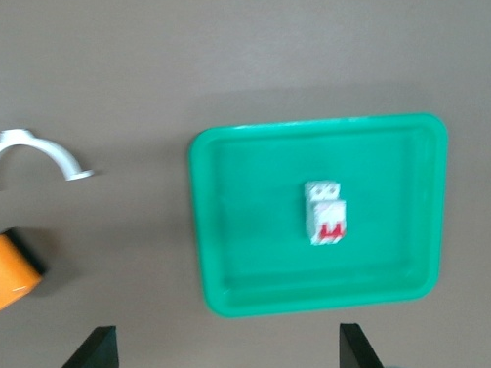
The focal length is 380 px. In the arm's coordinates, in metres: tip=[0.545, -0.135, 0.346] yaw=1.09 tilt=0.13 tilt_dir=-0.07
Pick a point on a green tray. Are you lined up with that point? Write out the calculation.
Green tray: pixel (263, 267)
Going straight down, the gripper lands at: (228, 177)
Offset right in the picture ≈ 0.047 m
Offset up in the picture ≈ -0.135 m
Picture right, in the arm's axes = (cos(yaw), sin(yaw)) = (cos(1.09), sin(1.09)) = (0.462, 0.887)
Picture up, in the arm's axes = (-sin(yaw), cos(yaw)) = (-0.887, 0.462)
Move = offset right × picture right + offset up × picture up = 0.047 × (0.462, 0.887) + (-0.135) × (-0.887, 0.462) = (0.141, -0.021) m
Goal = tip + move = (0.545, -0.135) + (0.141, -0.021) = (0.686, -0.156) m
Length of the move = √(0.141² + (-0.021)²) = 0.143 m
Lined up (within 0.02 m)? 0.143 ≥ 0.02, so no
